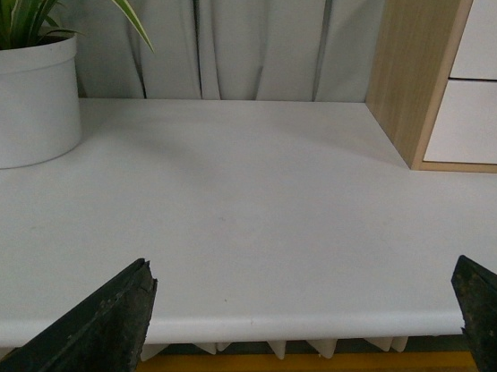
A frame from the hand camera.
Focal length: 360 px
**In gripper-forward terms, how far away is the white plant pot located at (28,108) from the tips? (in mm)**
The white plant pot located at (28,108) is 320 mm ahead.

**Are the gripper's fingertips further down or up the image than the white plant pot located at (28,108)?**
The gripper's fingertips are further down in the image.

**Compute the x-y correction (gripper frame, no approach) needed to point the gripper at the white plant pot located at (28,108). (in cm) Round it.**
To center the white plant pot located at (28,108) on the tool axis, the gripper moves 28 cm left and 4 cm down.

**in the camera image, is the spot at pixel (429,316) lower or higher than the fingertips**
In the camera image, the spot at pixel (429,316) appears lower than the fingertips.

